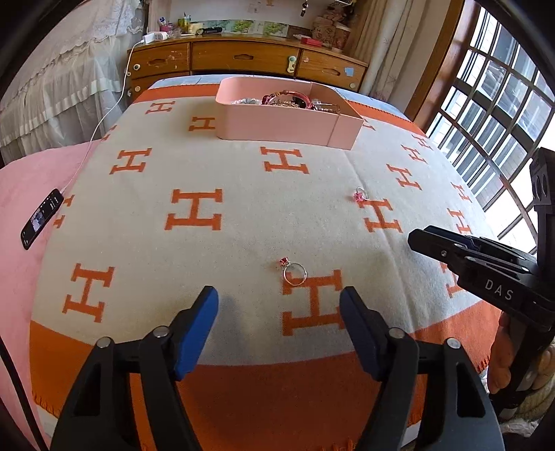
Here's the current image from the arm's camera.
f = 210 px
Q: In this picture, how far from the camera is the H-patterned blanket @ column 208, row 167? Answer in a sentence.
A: The H-patterned blanket @ column 208, row 167 sits about 196 millimetres away.
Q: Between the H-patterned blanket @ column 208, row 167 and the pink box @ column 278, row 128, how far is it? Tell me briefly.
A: Roughly 91 millimetres.
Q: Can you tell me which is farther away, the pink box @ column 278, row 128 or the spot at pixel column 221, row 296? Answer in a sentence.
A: The pink box @ column 278, row 128 sits farther back.
